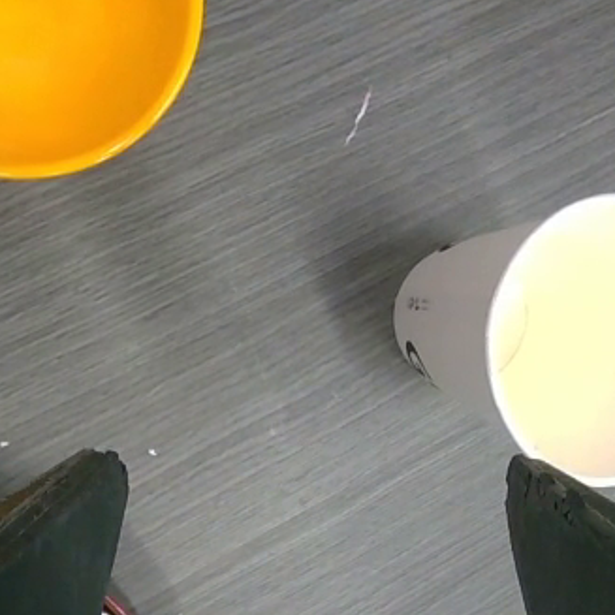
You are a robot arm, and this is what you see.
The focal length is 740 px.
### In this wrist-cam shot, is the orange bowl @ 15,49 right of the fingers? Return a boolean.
false

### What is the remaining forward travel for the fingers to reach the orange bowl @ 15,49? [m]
about 0.162 meters

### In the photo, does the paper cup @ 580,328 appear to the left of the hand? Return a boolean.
false

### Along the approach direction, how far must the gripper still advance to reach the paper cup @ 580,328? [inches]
about 4.4 inches

